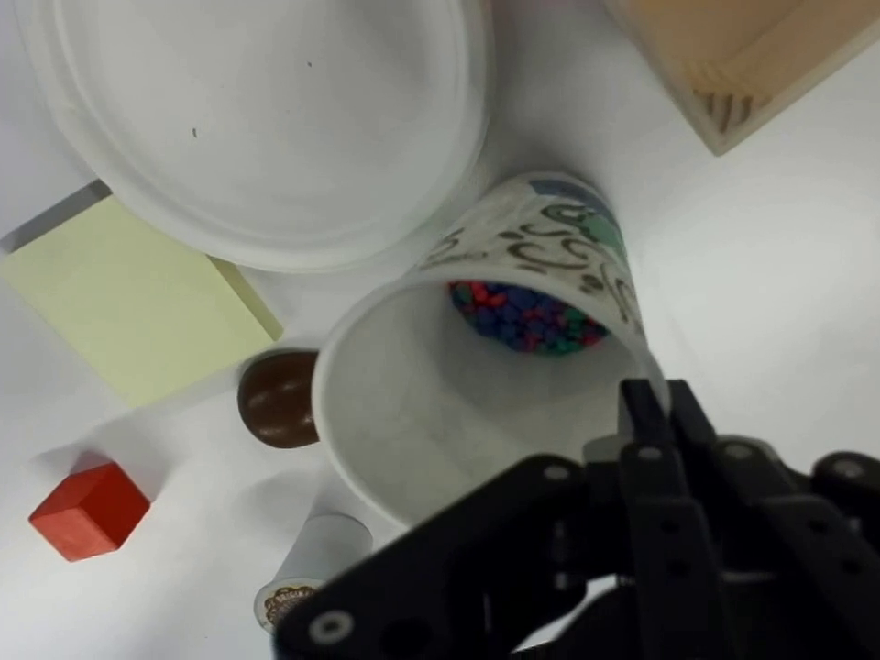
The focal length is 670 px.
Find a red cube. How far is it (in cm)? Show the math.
Location: (89, 511)
Opposite edges: (62, 482), (123, 543)
Size in pixels = sqrt((123 - 62)^2 + (543 - 482)^2) = 86 px
Physical size ≈ 4.0 cm
Depth = focal length * physical size / size in pixels = 670 * 4.0 / 86 = 31.2 cm
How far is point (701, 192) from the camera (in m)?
0.24
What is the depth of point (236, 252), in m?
0.24
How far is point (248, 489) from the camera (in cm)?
32.8
